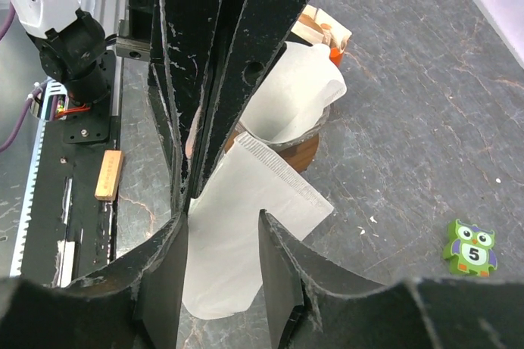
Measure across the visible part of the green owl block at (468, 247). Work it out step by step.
Real size ≈ 5.4 cm
Endpoints: (446, 246), (492, 250)
Size in the image = √((492 − 446)² + (250 − 246)²) = 46 px
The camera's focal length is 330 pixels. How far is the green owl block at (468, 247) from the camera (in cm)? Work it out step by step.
Depth = focal length × real size ÷ size in the image = 330 × 5.4 ÷ 46 = 38.7 cm
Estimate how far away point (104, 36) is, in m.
0.46
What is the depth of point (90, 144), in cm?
50.2
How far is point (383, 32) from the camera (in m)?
0.62
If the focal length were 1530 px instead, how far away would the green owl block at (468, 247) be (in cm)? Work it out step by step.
Depth = focal length × real size ÷ size in the image = 1530 × 5.4 ÷ 46 = 179.6 cm
